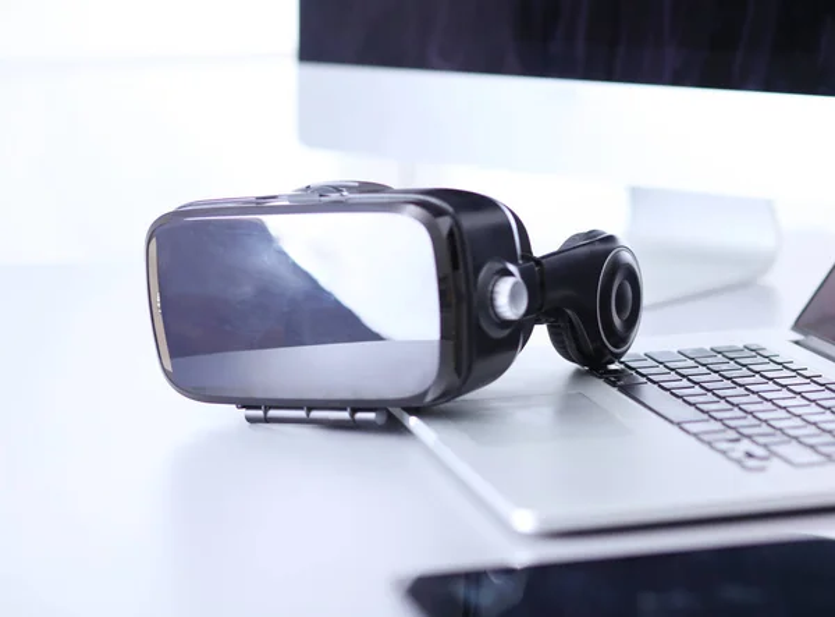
the virtual reality headset near 372,298 vs the monitor stand near 699,241 nearer ... The virtual reality headset
length of the laptop trackpad near 529,419 ... 105 millimeters
the virtual reality headset near 372,298 major axis length ... 254 millimeters
